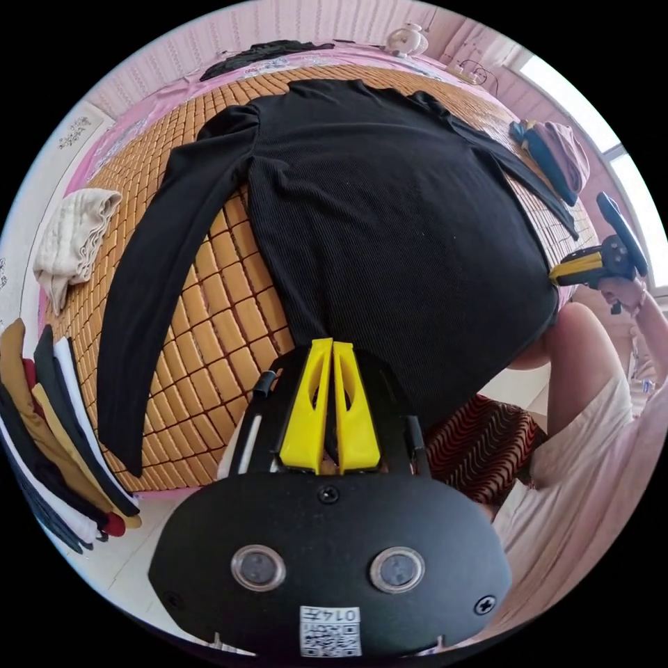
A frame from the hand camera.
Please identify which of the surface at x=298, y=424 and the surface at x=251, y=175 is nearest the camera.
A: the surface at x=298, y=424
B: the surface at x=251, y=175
A
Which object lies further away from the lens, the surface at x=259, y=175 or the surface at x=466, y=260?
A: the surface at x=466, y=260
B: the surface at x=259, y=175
A
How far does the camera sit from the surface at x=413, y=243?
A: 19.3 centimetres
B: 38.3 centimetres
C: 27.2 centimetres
A
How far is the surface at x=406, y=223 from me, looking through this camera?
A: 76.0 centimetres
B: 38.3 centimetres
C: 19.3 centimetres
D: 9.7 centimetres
C
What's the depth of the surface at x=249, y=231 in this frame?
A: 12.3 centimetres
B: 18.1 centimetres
B
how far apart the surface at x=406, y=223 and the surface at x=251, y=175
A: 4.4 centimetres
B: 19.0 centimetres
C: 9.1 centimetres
B
